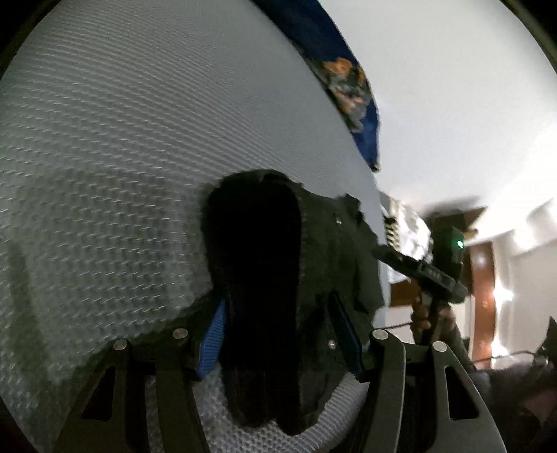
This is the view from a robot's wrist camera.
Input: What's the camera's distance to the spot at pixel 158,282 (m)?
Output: Around 0.089 metres
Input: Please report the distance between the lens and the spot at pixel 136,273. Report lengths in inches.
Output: Around 3.2 inches
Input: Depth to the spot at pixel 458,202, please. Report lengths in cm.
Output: Around 131.8 centimetres
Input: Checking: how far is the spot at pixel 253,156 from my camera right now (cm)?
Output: Around 16.8 centimetres
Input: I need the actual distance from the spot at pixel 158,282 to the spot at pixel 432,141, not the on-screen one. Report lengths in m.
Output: Around 1.108 metres
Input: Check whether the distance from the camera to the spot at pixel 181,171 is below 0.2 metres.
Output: Yes
